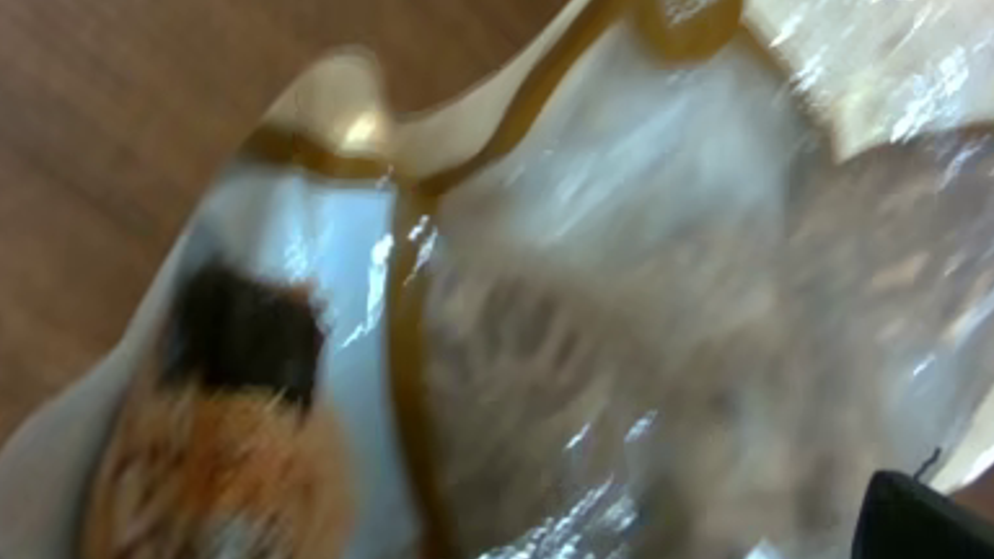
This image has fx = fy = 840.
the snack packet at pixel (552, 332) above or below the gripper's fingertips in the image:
Above.
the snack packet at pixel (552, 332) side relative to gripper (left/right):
Right.
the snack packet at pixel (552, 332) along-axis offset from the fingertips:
3.2cm.
